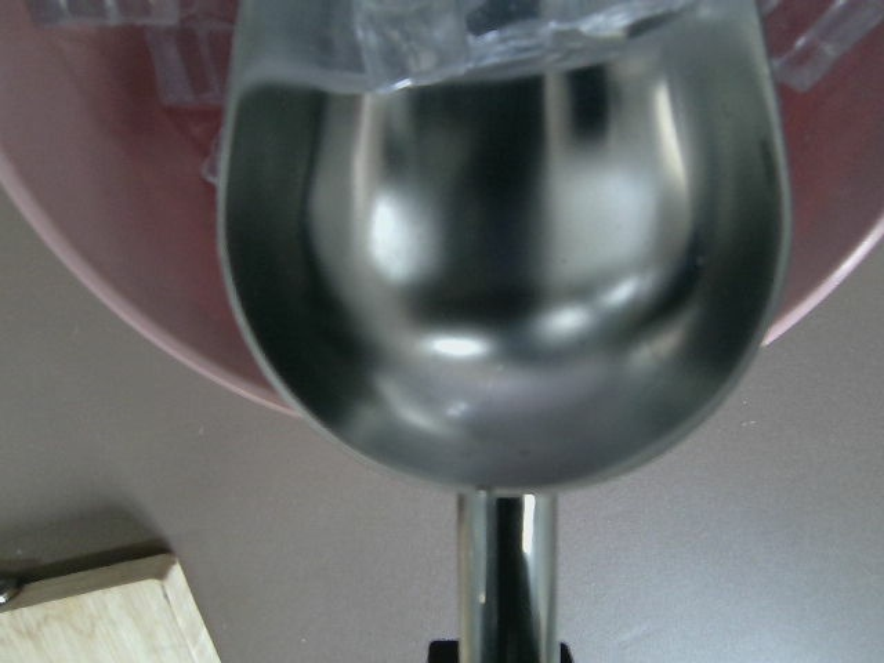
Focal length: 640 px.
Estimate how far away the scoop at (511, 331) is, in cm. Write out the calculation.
Actual span ≈ 9.7 cm
Edge pixels: (244, 333), (762, 330)
Span in the image = √((762 - 244)² + (333 - 330)²) = 518 px
Distance = focal length · actual span / span in the image = 640 · 9.7 / 518 = 12.0 cm
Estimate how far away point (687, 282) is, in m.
0.127
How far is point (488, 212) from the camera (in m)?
0.123
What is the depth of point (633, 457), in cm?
11.7
